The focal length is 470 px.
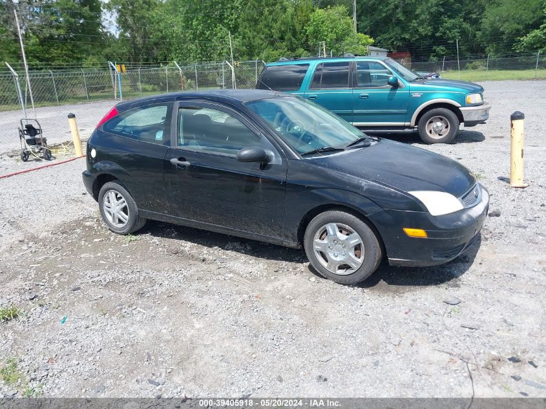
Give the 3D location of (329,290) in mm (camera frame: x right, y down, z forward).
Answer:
(496, 758, 4172)

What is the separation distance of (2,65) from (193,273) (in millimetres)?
33979

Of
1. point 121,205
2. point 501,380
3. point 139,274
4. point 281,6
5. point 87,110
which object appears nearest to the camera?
point 501,380

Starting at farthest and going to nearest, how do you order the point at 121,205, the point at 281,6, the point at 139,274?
1. the point at 281,6
2. the point at 121,205
3. the point at 139,274

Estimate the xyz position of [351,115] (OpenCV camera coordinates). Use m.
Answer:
(1.72, -1.94, 10.38)

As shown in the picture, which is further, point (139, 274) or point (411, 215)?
point (139, 274)

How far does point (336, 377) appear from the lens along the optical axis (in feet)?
10.1

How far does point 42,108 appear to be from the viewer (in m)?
26.2

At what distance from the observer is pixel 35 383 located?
3207 mm

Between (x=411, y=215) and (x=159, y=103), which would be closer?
(x=411, y=215)

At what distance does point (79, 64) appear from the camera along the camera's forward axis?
39.2 m

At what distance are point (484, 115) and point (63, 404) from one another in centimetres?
949

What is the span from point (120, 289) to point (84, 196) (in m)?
3.75

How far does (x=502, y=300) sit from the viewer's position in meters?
3.82

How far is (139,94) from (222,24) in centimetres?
1638

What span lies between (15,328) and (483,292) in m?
3.89

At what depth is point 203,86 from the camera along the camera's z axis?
99.7 ft

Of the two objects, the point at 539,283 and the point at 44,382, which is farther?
the point at 539,283

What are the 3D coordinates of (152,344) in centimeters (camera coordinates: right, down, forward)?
(-91, 105, 356)

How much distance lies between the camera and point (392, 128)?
10242 mm

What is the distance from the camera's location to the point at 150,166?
5164 millimetres

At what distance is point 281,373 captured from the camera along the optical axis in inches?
125

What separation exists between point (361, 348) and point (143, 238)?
323 cm
